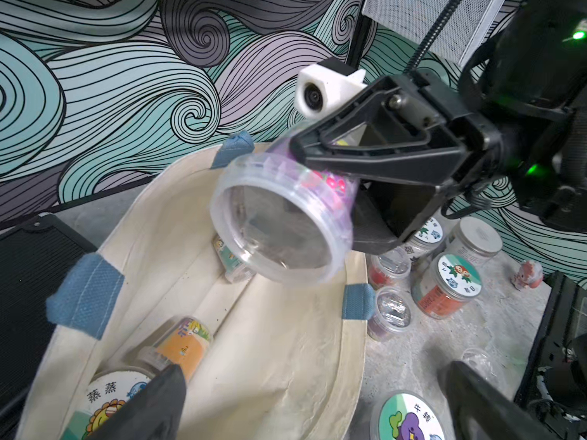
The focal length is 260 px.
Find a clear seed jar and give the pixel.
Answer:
(282, 227)

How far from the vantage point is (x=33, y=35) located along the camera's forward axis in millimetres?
380

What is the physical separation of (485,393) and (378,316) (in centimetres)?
33.1

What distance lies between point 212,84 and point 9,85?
298mm

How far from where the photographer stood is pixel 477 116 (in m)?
0.135

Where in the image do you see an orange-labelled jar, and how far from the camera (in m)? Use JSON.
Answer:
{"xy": [177, 348], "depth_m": 0.325}

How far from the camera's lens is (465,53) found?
19.64 inches

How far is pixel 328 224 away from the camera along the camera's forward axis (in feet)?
0.350

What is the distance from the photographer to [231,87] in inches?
23.72

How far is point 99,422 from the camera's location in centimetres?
25.1

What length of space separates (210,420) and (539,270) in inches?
24.83

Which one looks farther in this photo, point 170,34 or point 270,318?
point 170,34

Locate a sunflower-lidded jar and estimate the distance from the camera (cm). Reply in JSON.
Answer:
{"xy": [108, 401], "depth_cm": 26.0}

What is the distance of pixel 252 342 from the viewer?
14.82 inches

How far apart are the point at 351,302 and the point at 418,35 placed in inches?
22.38

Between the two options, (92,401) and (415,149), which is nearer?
(415,149)

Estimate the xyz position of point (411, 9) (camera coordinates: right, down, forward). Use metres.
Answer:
(0.253, -0.422, 0.544)

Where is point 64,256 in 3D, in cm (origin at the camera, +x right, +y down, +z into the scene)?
(-29.8, 4.5, 36.8)

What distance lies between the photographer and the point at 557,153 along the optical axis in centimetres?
14.7

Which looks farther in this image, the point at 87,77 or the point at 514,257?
the point at 514,257
